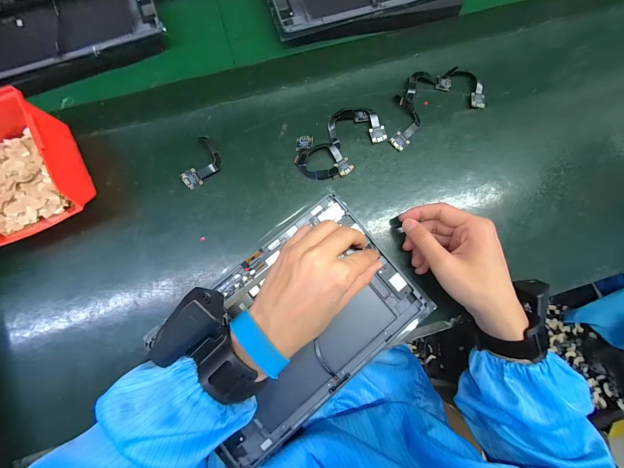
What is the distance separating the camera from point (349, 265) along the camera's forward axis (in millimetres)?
214

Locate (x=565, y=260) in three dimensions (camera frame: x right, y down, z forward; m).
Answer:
(0.313, 0.033, 0.327)

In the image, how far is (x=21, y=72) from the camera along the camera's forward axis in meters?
0.312

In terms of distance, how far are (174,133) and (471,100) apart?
0.384m

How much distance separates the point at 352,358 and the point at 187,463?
16.6cm

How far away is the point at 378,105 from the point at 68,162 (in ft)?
1.199

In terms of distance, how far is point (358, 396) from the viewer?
0.366m

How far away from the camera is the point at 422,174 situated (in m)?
0.340

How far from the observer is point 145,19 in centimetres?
32.7

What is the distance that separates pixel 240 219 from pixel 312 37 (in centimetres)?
25.4

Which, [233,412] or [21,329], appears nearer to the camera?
[233,412]

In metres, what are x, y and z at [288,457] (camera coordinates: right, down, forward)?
(-0.025, 0.242, 0.287)

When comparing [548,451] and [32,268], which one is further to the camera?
[32,268]

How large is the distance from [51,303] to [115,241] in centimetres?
9.3

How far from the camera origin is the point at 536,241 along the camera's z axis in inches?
13.04

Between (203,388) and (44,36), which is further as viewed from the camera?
(44,36)

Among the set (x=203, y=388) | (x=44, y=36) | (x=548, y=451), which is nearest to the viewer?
(x=203, y=388)

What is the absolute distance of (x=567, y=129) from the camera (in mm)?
355

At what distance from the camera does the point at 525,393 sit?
9.97 inches

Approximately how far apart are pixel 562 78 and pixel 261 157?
1.383 feet

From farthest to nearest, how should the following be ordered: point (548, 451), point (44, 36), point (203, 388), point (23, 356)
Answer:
point (44, 36), point (23, 356), point (548, 451), point (203, 388)

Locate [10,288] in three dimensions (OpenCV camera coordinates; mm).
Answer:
(-339, 62, 298)

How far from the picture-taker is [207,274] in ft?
1.015
